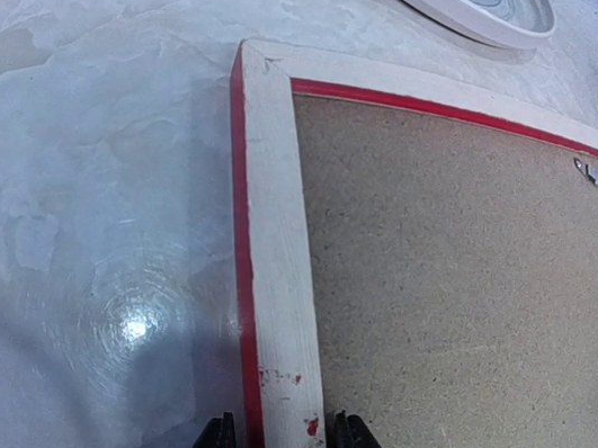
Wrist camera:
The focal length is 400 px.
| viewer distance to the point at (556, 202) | 6 in. |
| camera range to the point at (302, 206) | 4 in. |
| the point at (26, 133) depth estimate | 4 in. |
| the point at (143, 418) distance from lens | 4 in. |
